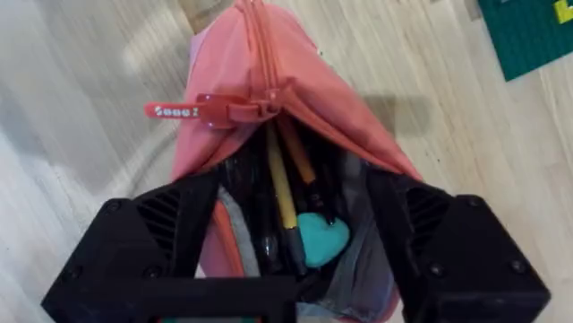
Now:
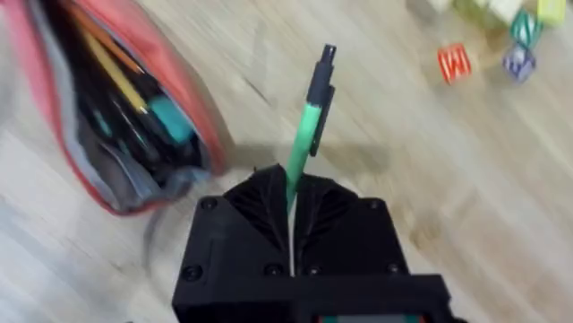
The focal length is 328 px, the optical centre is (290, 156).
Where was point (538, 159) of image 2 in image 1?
out of view
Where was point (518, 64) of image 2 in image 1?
out of view
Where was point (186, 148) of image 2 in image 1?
[316, 276]
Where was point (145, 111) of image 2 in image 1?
[292, 230]
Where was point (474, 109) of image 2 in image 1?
out of view
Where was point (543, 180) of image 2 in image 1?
out of view
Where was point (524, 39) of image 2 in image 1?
out of view
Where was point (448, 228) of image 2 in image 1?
out of view
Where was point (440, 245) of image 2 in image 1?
out of view
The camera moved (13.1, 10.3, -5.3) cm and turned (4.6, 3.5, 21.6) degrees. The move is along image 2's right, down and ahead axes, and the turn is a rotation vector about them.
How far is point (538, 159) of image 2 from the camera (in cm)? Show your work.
Same point in image 1: out of view, so can't triangulate
Estimated depth ≈ 36.5 cm
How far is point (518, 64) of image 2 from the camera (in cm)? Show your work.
Same point in image 1: out of view, so can't triangulate
Estimated depth ≈ 32.3 cm
